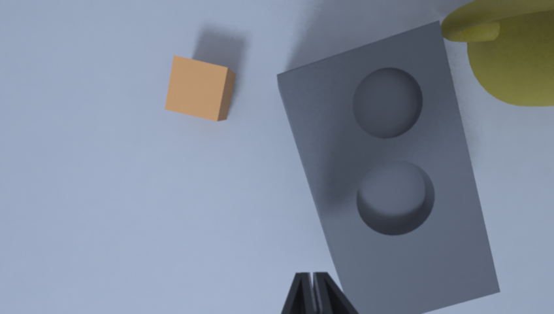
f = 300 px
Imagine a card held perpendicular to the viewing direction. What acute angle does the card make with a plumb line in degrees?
81
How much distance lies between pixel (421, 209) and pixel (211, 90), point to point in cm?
12
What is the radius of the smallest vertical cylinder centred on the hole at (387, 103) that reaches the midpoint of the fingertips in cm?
7
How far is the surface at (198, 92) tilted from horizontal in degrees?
0
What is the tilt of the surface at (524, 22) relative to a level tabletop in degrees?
90
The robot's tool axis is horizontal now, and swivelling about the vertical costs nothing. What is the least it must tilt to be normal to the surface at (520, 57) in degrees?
0
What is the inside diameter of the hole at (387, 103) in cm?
3
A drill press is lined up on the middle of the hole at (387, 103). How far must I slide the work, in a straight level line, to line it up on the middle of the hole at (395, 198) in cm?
4
